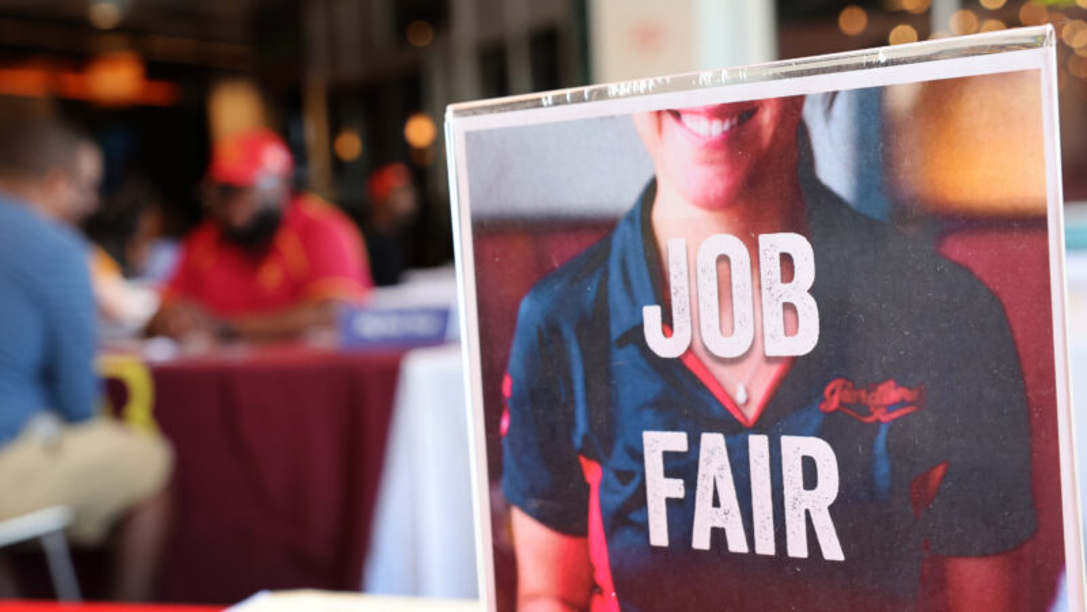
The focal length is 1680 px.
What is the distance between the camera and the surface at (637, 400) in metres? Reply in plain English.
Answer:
About 1.68 metres.
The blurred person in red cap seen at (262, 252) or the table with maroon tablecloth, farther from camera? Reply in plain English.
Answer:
Farther: the blurred person in red cap
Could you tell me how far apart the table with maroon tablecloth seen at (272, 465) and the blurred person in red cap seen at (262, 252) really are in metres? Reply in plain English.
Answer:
It comes to 0.89 metres.
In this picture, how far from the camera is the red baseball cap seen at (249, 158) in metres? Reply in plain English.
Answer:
It's about 4.32 metres away.
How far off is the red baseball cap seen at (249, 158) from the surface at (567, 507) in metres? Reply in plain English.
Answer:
The distance is about 2.79 metres.
